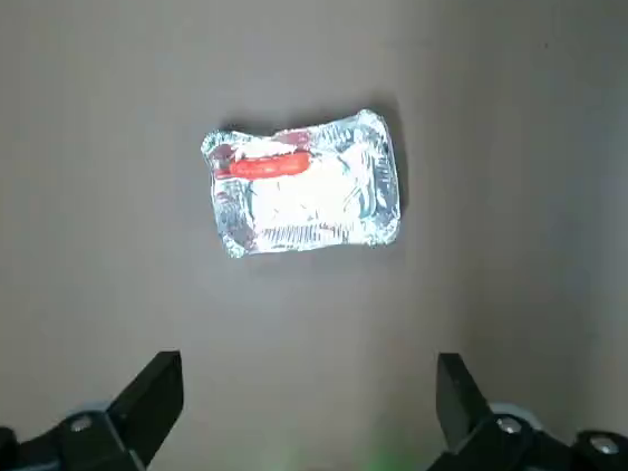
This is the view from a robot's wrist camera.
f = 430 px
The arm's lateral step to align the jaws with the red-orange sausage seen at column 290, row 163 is 5 centimetres to the left.
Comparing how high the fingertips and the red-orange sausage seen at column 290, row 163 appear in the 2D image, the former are lower.
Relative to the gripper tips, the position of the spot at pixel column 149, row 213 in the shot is higher.
